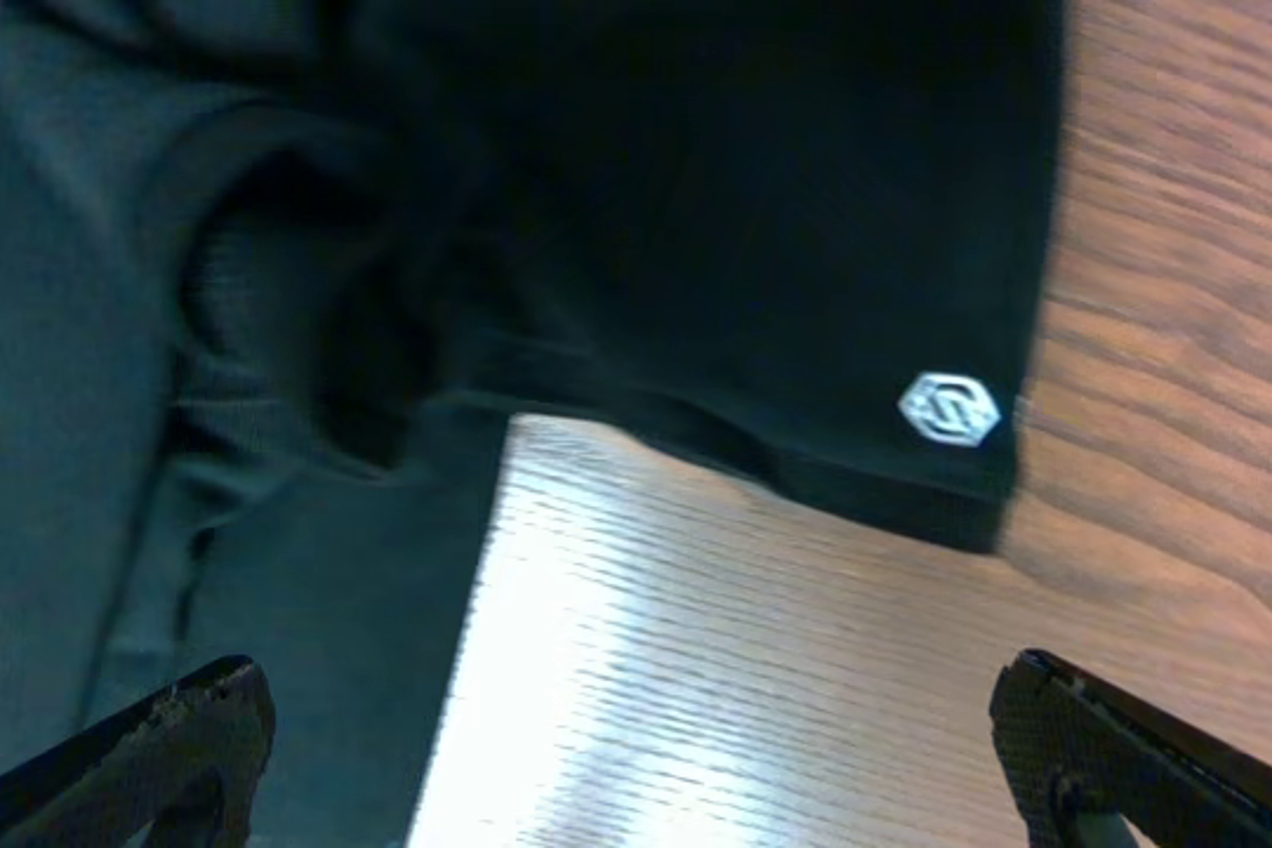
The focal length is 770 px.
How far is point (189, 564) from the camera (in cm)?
17.8
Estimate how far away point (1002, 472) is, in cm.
18.1
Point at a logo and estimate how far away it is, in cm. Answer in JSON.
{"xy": [950, 411], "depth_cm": 18.0}
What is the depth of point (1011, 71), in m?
0.168
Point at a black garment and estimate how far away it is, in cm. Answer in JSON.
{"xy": [312, 232], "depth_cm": 12.4}
